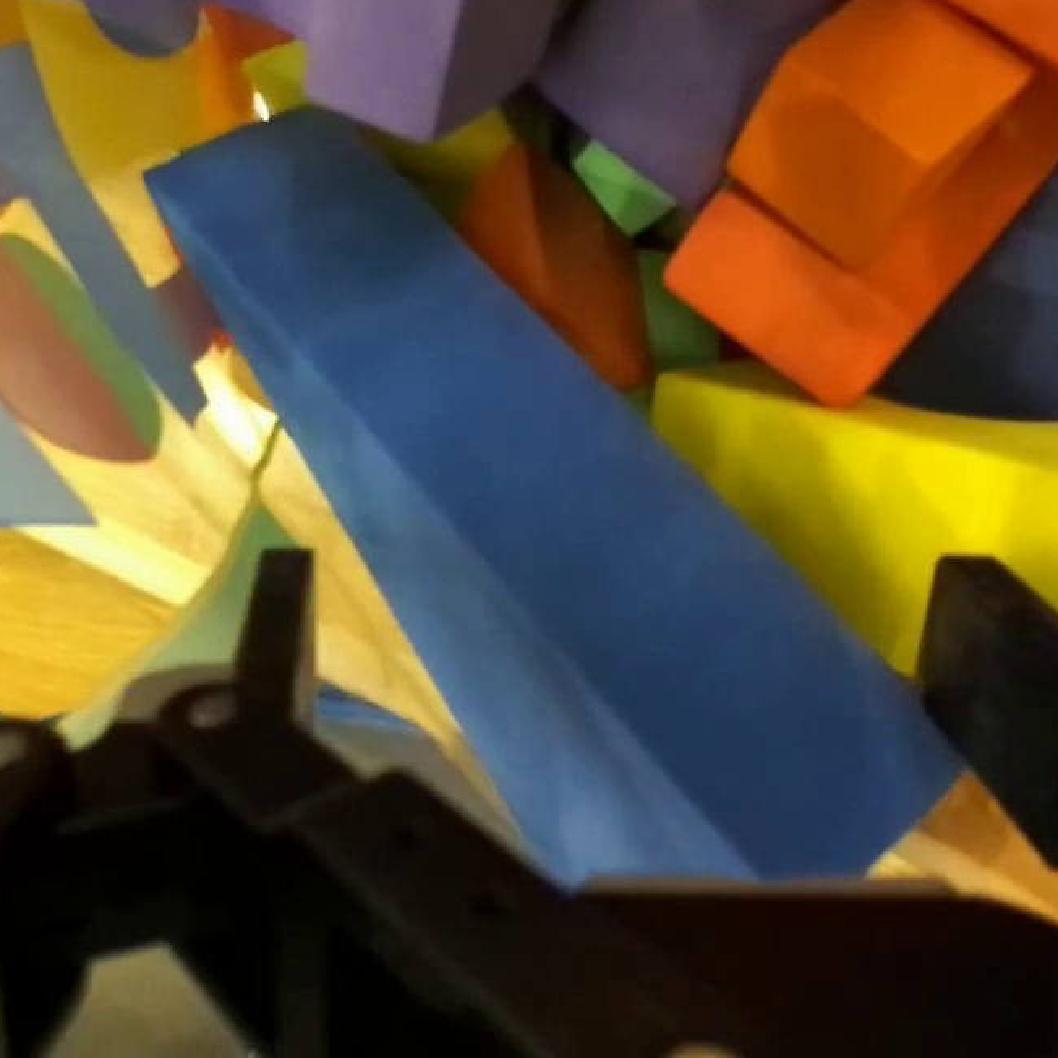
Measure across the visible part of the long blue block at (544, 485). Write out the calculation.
Actual size: about 5.0 cm
Edge pixels: (400, 625), (628, 405)
Apparent size = sqrt((628 - 400)^2 + (625 - 405)^2) = 317 px
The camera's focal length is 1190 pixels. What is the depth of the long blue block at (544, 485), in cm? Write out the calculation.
Distance = focal length * actual size / apparent size = 1190 * 5.0 / 317 = 18.8 cm
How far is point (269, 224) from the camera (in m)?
0.199
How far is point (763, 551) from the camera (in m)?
0.173
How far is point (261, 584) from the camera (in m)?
0.145
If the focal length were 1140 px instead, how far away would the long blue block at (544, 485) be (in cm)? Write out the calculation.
Distance = focal length * actual size / apparent size = 1140 * 5.0 / 317 = 18.0 cm
